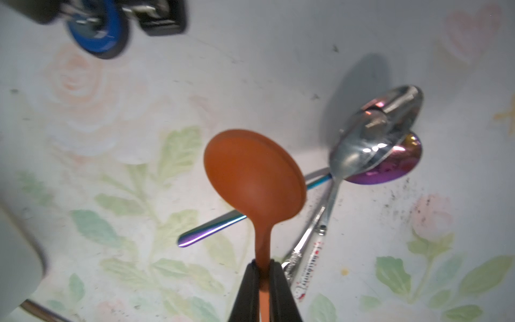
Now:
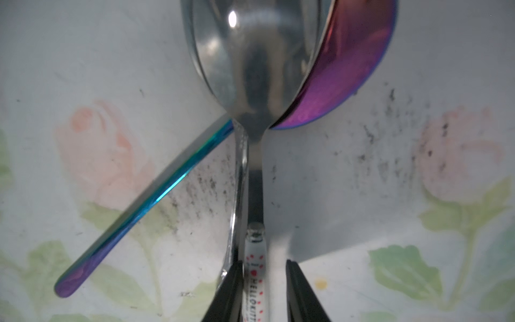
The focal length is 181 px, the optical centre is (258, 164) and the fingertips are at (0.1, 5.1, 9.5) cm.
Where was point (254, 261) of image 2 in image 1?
[319, 245]
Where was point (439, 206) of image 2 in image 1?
[418, 239]
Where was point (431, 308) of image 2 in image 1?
[402, 300]
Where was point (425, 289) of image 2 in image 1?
[401, 287]
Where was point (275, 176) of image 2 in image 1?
[340, 204]
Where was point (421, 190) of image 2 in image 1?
[411, 229]
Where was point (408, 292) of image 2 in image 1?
[391, 287]
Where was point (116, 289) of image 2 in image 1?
[216, 249]
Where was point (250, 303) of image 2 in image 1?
[307, 271]
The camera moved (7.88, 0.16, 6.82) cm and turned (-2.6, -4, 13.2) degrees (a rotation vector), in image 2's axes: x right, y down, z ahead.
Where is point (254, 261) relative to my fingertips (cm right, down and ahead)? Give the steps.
Match in image 1: (319, 245)
Lens distortion: small
Without the rotation = (319, 245) rotated by (2.6, 4, -13.2) degrees = (348, 220)
Shift in x = 348 - 254 = 94 px
Pixels from centre = 348 - 258 = 90 px
Depth = (focal length * move right - pixels from centre * move ahead) / shift = (181 * 7.88 - 90 * 6.82) / 94 = (1426.28 - 613.8) / 94 = 812.48 / 94 = 8.6 cm
Right of the camera ~ -0.2 cm
Down from the camera ~ 4.3 cm
From the fingertips = (right, down, depth) - fingertips = (-0.2, 4.3, 8.6) - (0.1, 5.1, 9.5) = (-0.3, -0.8, -0.9) cm
Between the fingers? maybe
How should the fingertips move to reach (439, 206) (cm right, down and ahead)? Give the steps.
Match in image 1: (418, 239)
Lens distortion: small, but non-square pixels can throw off triangulation
Depth by eye ~ 8.6 cm
Right of the camera ~ 8.7 cm
Down from the camera ~ 1.8 cm
From the fingertips = (right, down, depth) - fingertips = (8.7, 1.8, 8.6) - (0.1, 5.1, 9.5) = (8.6, -3.3, -0.9) cm
Between the fingers? no
